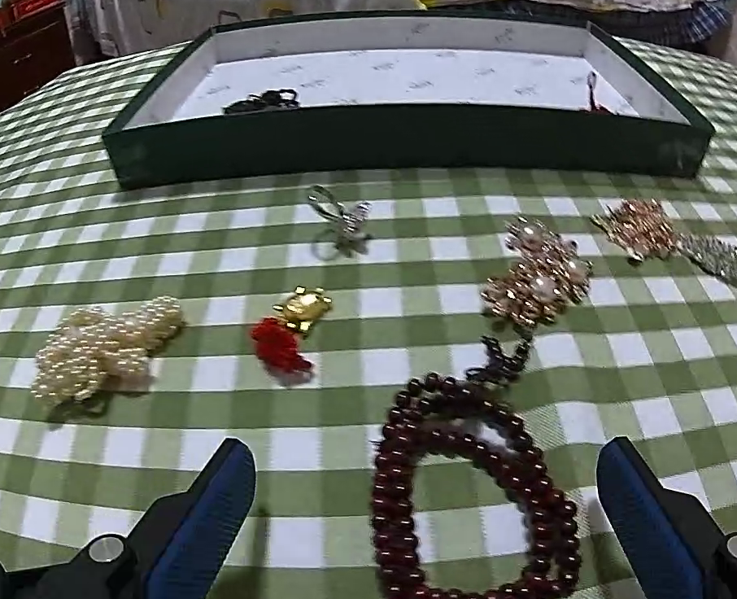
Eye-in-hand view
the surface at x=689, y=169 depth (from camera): 0.233 m.
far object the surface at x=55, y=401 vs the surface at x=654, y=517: The surface at x=55, y=401.
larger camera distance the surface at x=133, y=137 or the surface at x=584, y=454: The surface at x=133, y=137.
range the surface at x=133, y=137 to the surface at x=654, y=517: 0.260 m.
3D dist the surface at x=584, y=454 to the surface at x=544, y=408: 0.019 m.
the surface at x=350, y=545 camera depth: 0.119 m.
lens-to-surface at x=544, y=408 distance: 0.143 m.
